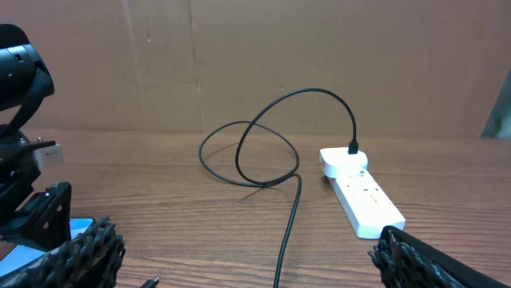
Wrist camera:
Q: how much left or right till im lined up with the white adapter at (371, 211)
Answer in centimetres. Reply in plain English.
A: 15.4 centimeters to the right to line up with the white adapter at (371, 211).
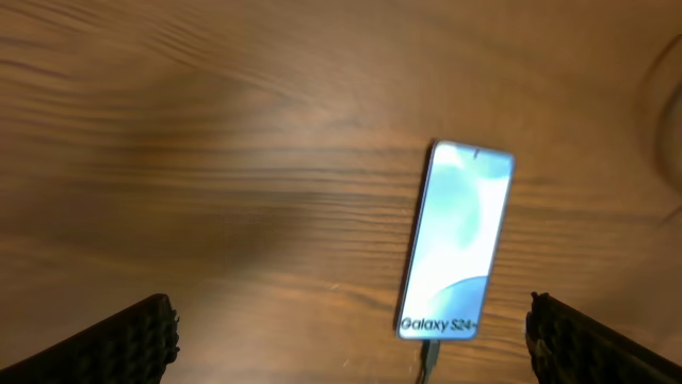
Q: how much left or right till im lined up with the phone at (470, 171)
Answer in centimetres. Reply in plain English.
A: 9.9 centimeters to the right to line up with the phone.
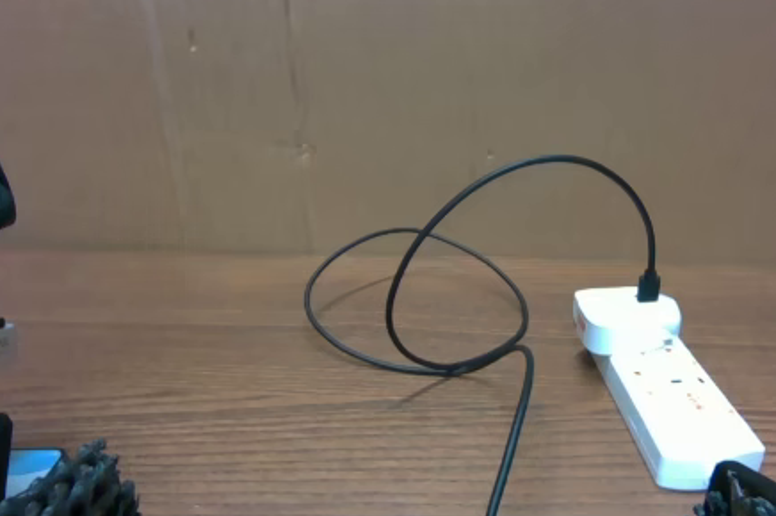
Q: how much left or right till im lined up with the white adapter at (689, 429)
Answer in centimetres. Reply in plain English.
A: 15.4 centimeters to the right to line up with the white adapter at (689, 429).
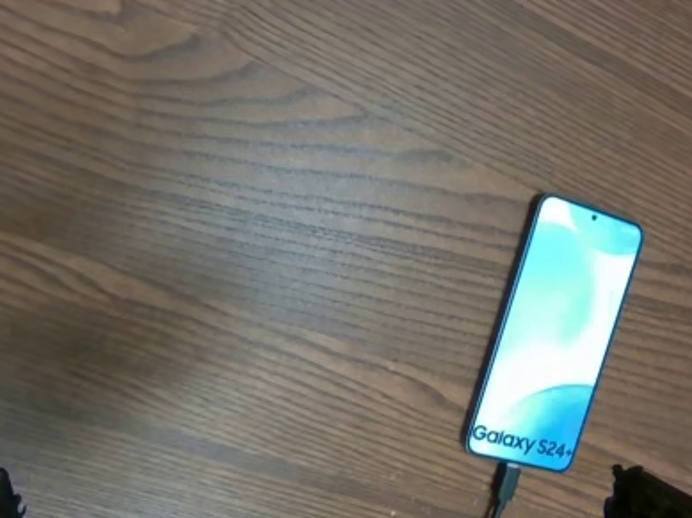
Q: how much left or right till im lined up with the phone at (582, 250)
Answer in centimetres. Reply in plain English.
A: 16.7 centimeters to the right to line up with the phone.
